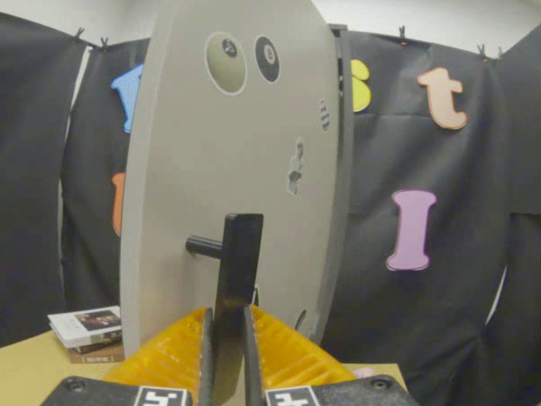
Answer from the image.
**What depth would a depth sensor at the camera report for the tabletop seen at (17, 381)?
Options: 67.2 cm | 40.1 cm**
40.1 cm

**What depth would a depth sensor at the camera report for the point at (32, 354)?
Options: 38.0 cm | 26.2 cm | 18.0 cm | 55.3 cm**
55.3 cm

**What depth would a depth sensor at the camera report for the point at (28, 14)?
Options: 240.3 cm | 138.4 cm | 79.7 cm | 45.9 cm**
79.7 cm

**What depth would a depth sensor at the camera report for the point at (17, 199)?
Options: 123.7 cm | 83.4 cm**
83.4 cm

